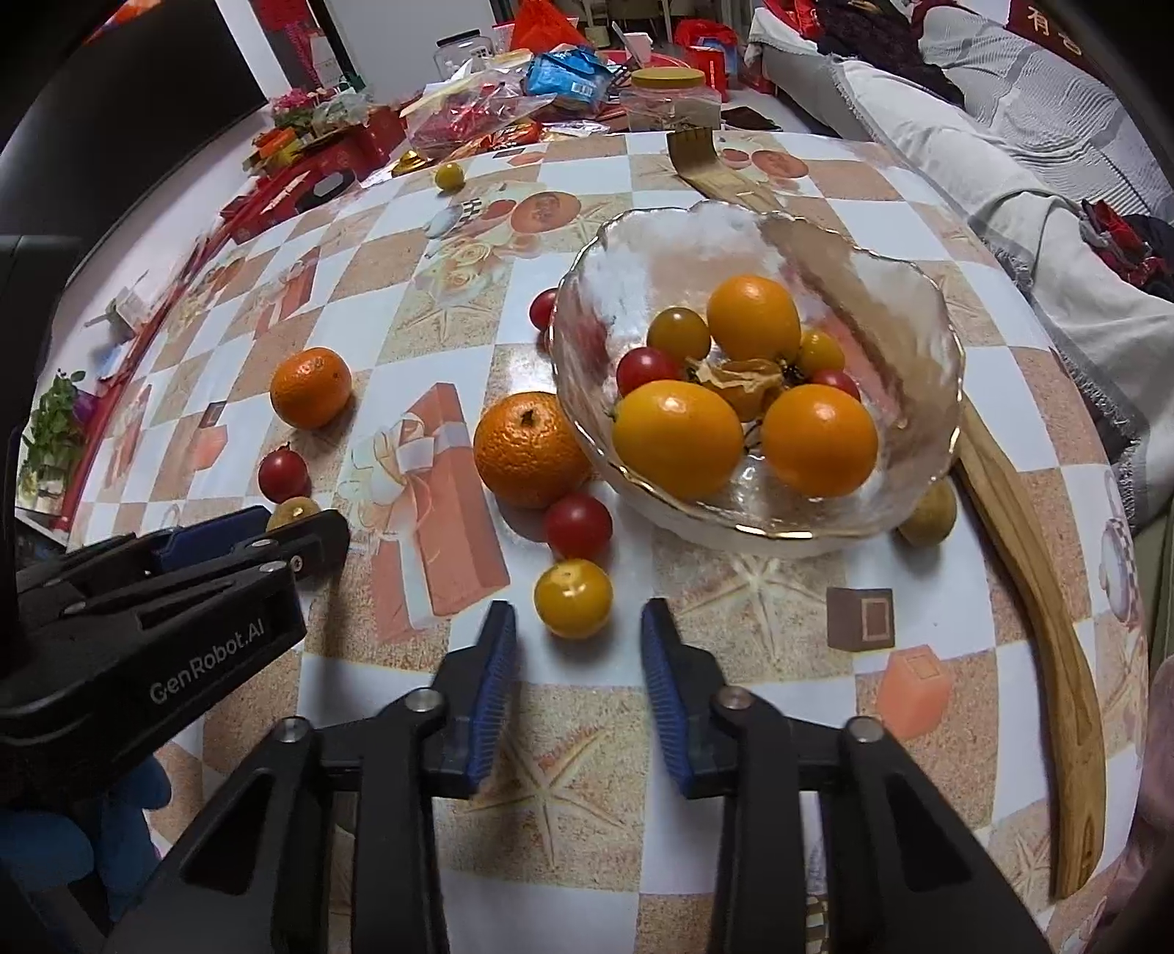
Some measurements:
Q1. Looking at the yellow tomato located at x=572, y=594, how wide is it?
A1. 2.1 centimeters

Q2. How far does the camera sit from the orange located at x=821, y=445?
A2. 10.7 centimeters

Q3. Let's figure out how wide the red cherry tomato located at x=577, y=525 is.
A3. 1.9 centimeters

